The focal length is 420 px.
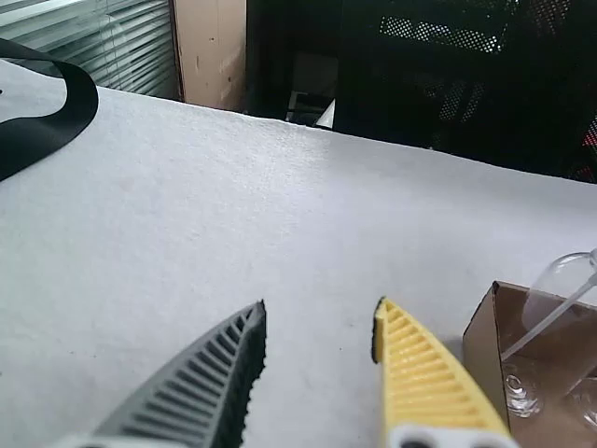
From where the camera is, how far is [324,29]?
1638mm

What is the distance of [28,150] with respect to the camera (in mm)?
368

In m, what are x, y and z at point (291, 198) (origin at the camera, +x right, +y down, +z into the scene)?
(-0.007, -0.023, 0.372)

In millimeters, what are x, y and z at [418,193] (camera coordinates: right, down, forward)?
(113, -29, 398)

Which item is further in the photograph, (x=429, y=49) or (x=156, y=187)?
(x=429, y=49)

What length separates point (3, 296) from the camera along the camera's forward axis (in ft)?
0.85

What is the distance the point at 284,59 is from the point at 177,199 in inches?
61.06

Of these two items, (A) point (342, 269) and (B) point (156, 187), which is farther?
(B) point (156, 187)

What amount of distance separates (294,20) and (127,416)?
5.917 feet

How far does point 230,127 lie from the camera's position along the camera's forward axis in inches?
18.15

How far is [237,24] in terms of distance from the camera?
128.1 cm

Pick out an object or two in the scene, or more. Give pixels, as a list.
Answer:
- clear plastic bottle (565, 279)

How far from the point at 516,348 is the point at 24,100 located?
0.52 metres

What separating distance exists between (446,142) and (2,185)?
1.777ft

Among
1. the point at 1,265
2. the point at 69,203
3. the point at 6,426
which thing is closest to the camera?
the point at 6,426

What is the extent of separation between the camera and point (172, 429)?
8.0 cm

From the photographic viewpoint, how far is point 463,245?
0.35 meters

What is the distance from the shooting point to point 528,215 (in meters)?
0.39
